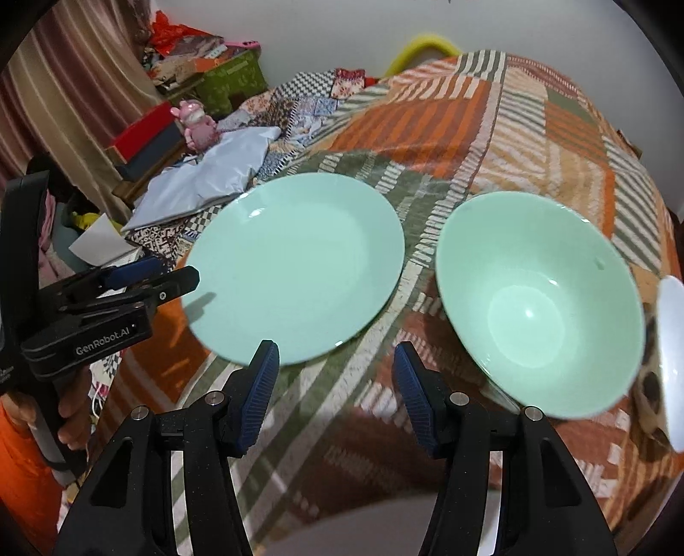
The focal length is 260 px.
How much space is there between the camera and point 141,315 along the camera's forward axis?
0.354 feet

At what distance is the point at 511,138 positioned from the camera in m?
0.23

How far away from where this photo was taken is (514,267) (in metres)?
0.15

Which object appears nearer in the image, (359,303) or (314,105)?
(359,303)

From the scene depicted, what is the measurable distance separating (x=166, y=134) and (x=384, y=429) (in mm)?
1077

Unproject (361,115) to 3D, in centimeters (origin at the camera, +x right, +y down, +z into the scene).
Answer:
(4.0, -25.5, 34.0)

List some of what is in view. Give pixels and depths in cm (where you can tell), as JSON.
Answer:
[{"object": "pale green plate", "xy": [295, 265], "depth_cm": 20.1}, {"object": "white dish", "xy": [671, 342]}, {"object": "pale green bowl", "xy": [539, 300], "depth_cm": 14.0}]

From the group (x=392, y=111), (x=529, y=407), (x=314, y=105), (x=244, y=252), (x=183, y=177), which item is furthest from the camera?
(x=314, y=105)

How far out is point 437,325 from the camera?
0.15 m

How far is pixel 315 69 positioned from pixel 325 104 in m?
0.82

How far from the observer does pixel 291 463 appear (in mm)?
121

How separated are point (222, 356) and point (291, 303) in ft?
0.20

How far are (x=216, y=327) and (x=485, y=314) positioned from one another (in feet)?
0.59

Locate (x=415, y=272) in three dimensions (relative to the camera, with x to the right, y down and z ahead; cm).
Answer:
(5.6, -0.8, 17.7)

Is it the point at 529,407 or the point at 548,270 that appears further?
the point at 548,270

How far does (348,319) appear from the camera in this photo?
160 millimetres

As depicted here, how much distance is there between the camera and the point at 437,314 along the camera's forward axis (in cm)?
15.4

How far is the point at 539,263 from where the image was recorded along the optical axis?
0.14m
